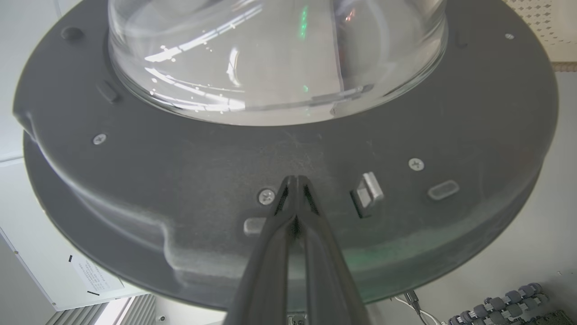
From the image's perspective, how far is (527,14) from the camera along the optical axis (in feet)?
0.928
